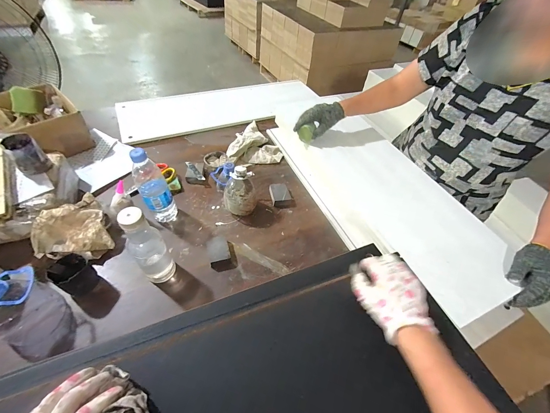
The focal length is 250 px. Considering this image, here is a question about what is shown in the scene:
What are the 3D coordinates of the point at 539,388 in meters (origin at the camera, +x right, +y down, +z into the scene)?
(1.143, 0.785, 1.069)

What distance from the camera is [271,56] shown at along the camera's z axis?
2.42 meters

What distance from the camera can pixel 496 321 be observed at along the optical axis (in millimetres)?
542

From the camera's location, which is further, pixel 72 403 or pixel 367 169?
pixel 367 169

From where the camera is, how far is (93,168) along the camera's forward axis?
2.436 ft

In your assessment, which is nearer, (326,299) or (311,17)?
(326,299)

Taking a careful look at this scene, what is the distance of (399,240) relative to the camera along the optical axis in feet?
2.00

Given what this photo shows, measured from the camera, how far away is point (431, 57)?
659mm

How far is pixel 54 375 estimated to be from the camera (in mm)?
322

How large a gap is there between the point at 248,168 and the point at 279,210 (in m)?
0.19

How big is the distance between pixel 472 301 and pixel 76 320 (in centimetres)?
77.7

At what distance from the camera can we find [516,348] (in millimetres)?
1185

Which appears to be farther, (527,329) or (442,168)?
(527,329)

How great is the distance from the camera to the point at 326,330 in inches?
14.97

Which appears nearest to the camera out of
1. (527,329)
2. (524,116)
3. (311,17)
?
(524,116)

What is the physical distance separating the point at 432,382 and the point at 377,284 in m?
0.12

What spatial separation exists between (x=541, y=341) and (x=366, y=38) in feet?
7.41

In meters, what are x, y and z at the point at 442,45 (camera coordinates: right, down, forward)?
(0.427, -0.412, 0.632)

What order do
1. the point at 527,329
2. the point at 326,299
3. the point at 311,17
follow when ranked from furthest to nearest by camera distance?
the point at 311,17 → the point at 527,329 → the point at 326,299

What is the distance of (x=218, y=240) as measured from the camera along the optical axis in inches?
23.61

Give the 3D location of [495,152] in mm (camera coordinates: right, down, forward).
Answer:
(533, -130, 597)

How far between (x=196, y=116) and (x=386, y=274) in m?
0.87

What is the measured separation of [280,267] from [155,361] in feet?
1.05
